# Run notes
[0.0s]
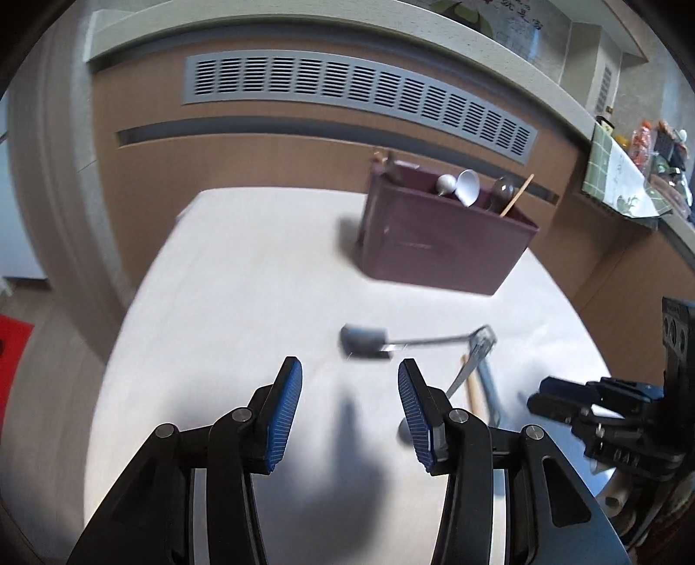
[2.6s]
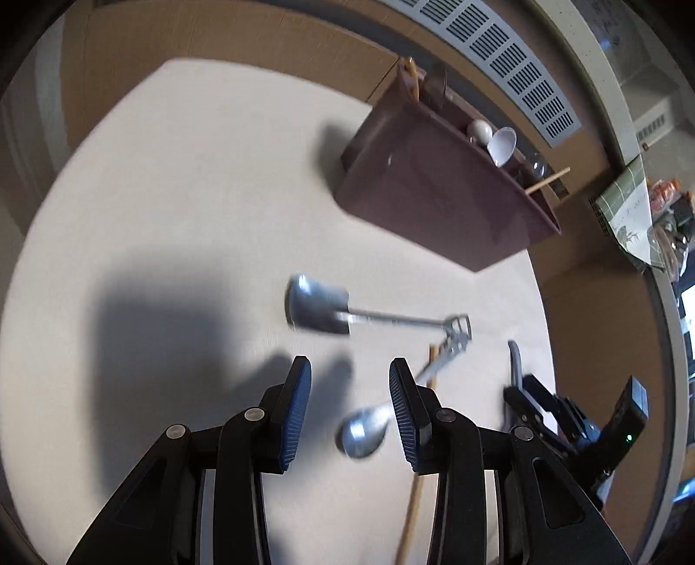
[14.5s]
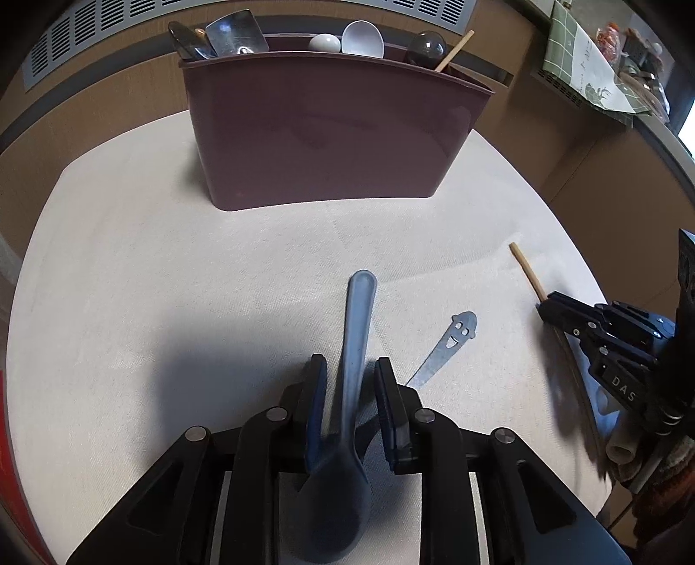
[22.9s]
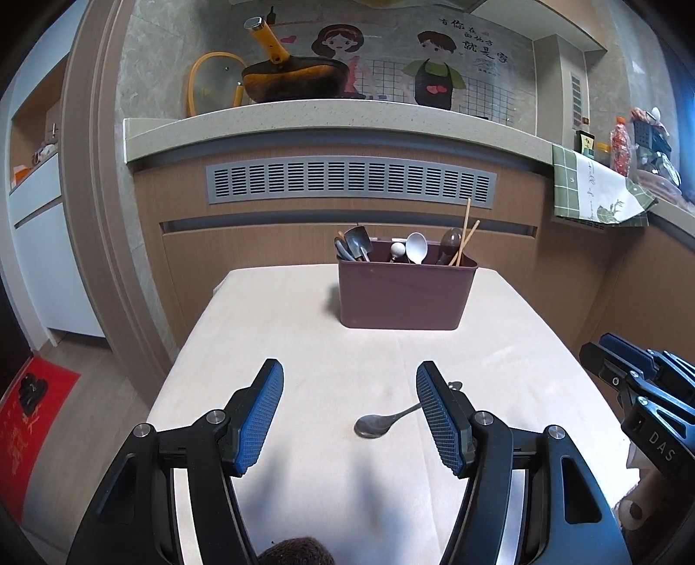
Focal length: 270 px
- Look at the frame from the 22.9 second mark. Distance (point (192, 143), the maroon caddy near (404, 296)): 18.5 inches
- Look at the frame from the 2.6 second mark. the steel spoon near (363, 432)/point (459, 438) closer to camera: Point (459, 438)
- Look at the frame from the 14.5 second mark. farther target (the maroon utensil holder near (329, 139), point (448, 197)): Point (448, 197)
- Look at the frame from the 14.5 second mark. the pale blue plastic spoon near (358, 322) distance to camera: 5.5 inches
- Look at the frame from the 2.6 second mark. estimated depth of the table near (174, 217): 5.2 inches
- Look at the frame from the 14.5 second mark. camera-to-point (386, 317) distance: 5.7 inches
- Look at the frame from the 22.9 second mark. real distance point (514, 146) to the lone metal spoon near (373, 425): 21.8 inches
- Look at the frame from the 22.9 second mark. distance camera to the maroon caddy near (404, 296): 13.7 inches
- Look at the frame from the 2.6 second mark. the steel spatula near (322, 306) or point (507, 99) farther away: Point (507, 99)
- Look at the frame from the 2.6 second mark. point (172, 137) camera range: 5.7 inches
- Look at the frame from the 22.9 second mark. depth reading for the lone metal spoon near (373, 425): 9.5 inches
